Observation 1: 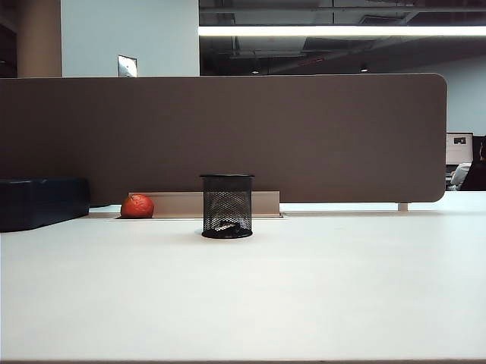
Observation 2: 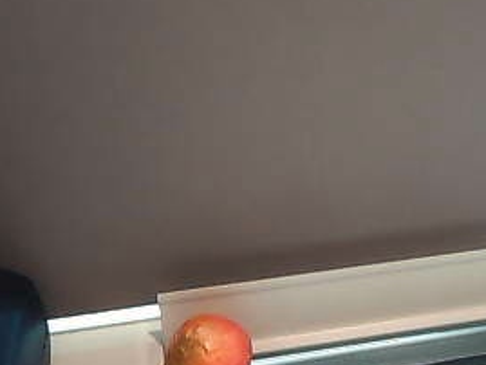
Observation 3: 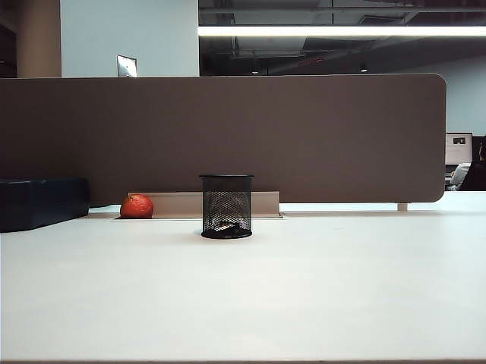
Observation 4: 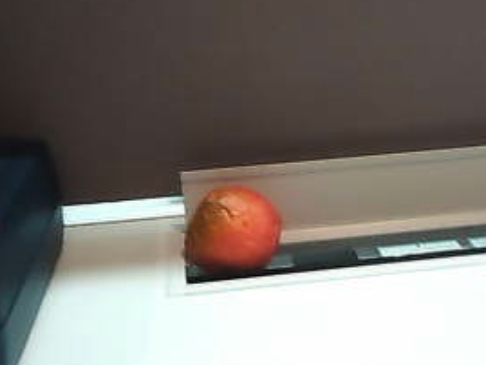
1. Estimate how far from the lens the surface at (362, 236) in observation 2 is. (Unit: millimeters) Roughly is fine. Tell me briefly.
The depth is 754mm.
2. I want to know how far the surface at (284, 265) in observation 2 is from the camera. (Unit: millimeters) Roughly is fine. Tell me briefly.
Roughly 757mm.
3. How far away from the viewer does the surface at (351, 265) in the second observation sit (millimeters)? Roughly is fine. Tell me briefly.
Its depth is about 767mm.
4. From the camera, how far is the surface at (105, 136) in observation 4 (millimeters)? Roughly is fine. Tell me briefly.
The camera is 681mm from the surface at (105, 136) in observation 4.
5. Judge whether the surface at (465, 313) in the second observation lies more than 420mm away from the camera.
Yes
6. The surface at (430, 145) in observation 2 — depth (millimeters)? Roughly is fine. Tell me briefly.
The surface at (430, 145) in observation 2 sits about 718mm away.
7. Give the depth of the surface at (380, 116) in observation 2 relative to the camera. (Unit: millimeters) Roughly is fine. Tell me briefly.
699mm or so.
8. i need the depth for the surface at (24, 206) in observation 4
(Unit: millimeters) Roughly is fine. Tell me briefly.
Estimated at 555mm.
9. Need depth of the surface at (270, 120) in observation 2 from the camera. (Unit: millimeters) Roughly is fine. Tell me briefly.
Its depth is about 689mm.
